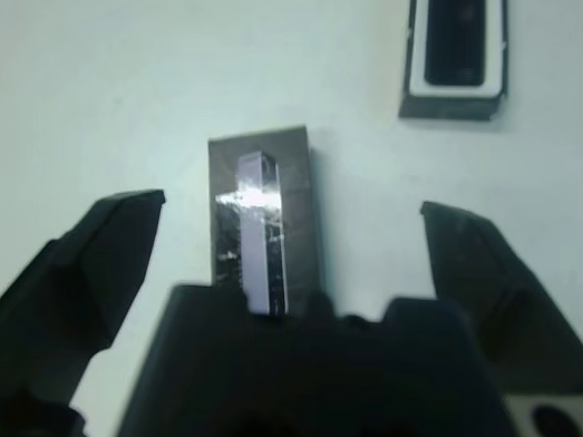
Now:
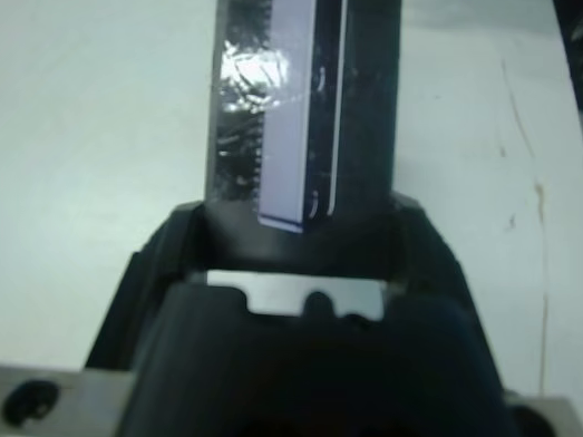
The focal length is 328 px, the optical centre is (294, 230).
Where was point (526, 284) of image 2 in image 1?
out of view
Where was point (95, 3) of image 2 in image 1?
out of view
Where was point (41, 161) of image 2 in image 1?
[225, 62]
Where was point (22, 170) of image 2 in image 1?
[209, 71]
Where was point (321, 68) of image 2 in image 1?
moved
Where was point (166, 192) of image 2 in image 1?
[341, 86]
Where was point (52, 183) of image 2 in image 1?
[236, 81]
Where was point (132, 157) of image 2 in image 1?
[306, 54]
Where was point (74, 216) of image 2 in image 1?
[256, 111]
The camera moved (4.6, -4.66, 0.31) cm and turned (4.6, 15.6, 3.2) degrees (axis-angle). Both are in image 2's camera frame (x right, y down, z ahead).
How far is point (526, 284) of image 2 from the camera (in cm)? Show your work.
Match in image 1: out of view, so can't triangulate
Depth by eye ≈ 19.9 cm
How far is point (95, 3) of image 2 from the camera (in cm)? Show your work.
Match in image 1: out of view, so can't triangulate
Depth by eye ≈ 24.4 cm
